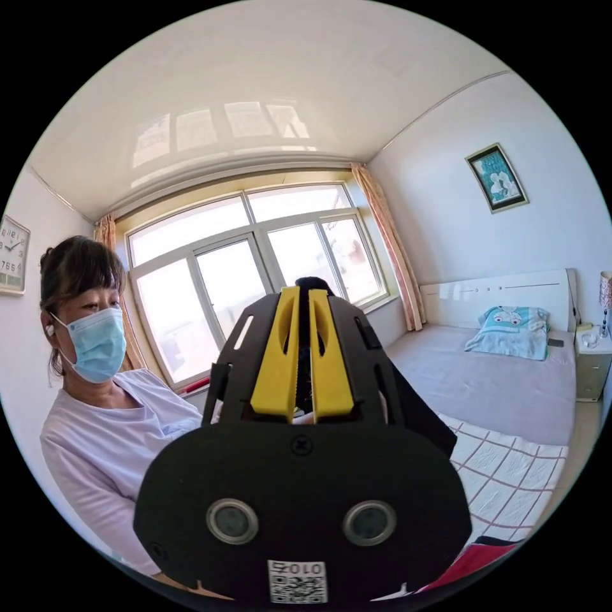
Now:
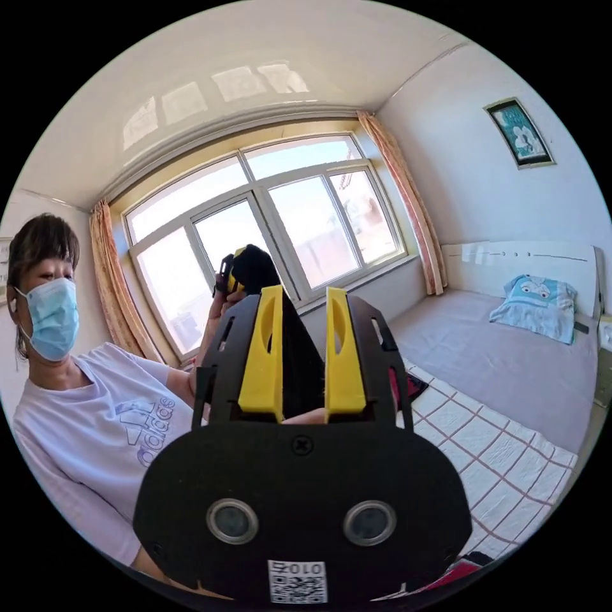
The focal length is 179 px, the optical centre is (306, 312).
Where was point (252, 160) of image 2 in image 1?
[254, 202]
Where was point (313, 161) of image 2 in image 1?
[309, 209]
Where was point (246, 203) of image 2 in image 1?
[246, 242]
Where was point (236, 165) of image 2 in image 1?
[240, 205]
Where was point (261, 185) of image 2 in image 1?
[261, 228]
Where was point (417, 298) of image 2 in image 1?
[398, 334]
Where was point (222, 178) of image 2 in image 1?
[225, 215]
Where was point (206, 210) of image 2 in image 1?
[209, 245]
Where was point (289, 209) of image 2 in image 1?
[284, 252]
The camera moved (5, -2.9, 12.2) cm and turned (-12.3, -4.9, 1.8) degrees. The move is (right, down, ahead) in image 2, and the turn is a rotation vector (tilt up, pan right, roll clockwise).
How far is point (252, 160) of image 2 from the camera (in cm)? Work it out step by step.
Same point in image 1: (254, 202)
Lens distortion: too large to triangulate
Depth by eye ≈ 130.0 cm
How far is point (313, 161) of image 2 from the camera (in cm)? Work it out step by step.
Same point in image 1: (309, 209)
Lens distortion: too large to triangulate
Depth by eye ≈ 144.6 cm
